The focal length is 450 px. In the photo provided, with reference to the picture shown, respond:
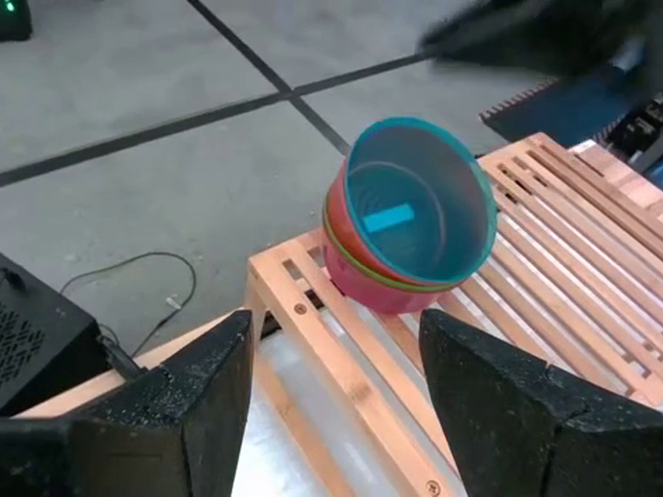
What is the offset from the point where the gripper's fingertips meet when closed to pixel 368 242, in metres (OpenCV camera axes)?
(0.021, -0.024, 0.176)

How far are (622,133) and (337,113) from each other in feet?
5.36

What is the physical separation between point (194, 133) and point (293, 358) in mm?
1658

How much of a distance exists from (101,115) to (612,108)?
2.94m

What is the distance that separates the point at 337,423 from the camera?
0.45m

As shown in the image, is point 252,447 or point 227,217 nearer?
point 252,447

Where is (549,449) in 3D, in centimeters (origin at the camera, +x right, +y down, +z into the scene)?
(2.9, 2.7, 6.2)

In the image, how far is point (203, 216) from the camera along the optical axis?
1639 millimetres

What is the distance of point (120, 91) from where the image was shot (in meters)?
1.99

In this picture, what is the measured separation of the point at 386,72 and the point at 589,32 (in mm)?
2486

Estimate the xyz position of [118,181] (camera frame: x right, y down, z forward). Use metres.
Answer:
(-0.823, -0.258, 1.659)

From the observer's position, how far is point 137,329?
130.9 cm

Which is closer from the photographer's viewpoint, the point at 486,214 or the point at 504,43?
the point at 504,43

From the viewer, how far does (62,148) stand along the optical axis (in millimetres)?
1707

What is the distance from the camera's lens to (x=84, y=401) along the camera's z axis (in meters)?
0.39

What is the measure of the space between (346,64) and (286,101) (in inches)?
21.54

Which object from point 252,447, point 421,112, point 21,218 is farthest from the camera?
point 421,112

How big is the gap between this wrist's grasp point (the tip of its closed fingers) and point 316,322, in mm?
216

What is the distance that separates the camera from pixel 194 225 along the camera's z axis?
1.60m

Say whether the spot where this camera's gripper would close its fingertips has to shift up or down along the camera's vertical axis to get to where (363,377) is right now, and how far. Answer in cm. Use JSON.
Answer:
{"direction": "down", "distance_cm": 6.7}

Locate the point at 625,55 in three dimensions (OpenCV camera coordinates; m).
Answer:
(0.155, -0.102, 0.248)

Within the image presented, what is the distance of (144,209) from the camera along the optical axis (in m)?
1.60

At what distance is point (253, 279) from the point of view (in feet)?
1.16

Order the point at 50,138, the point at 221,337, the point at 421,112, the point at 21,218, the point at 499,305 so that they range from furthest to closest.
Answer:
1. the point at 421,112
2. the point at 50,138
3. the point at 21,218
4. the point at 499,305
5. the point at 221,337

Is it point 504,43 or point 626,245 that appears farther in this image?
point 626,245

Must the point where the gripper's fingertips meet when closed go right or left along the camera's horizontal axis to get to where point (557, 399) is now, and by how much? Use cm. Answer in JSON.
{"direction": "right", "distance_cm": 3.0}

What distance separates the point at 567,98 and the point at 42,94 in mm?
2900
